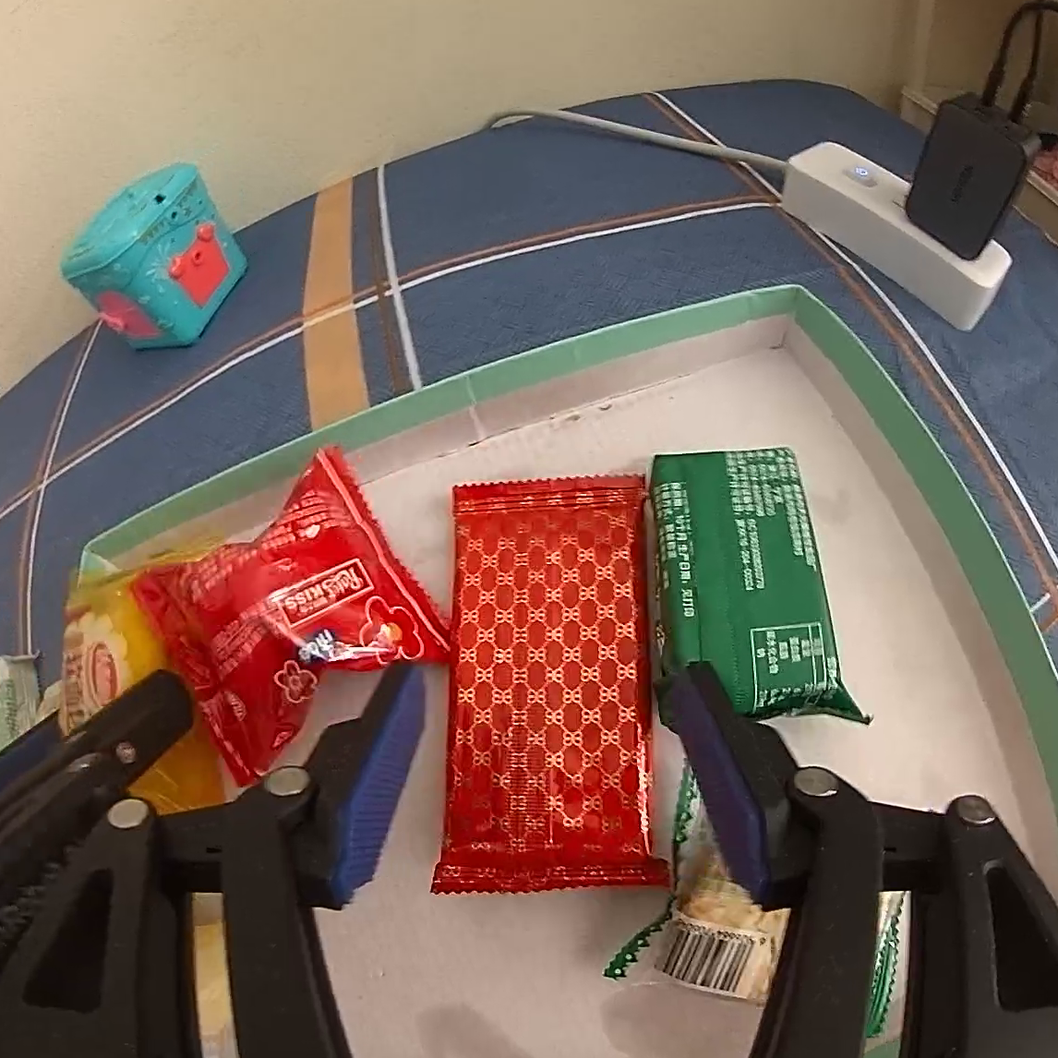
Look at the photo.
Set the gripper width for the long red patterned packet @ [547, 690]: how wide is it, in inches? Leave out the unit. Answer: 2.1
